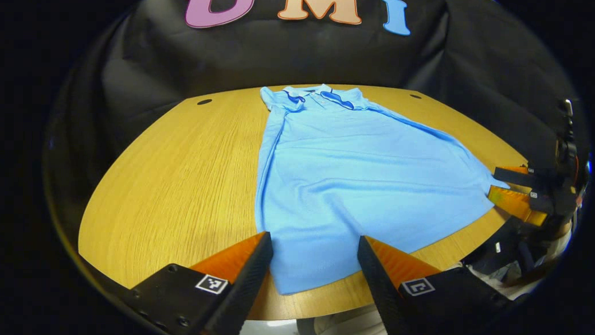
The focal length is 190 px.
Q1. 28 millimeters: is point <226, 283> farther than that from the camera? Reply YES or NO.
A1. YES

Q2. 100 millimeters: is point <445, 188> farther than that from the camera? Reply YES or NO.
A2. YES

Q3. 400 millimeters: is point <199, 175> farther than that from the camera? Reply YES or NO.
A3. NO

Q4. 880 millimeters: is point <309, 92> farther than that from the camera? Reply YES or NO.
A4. NO

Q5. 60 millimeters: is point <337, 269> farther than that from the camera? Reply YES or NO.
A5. YES

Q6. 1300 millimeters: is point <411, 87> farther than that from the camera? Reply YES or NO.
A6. NO

